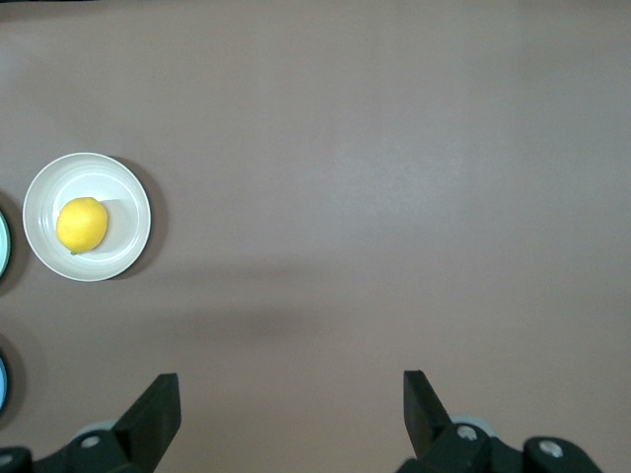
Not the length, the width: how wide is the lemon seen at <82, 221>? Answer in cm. 7.8 cm.
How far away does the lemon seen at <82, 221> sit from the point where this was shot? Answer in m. 0.549 m.
